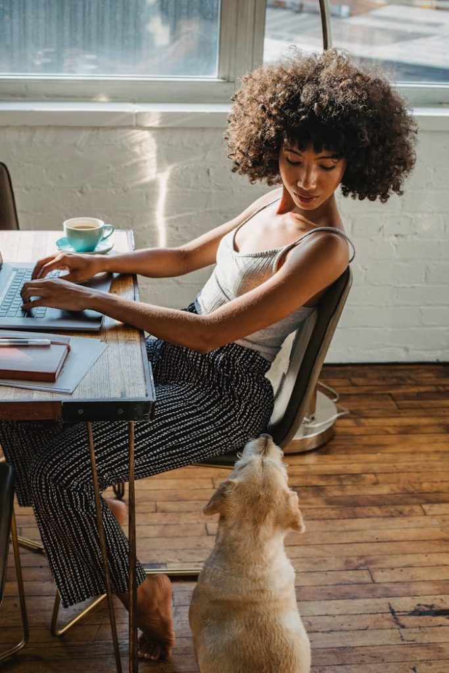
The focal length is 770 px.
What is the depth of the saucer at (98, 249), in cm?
191.7
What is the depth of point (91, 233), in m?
1.881
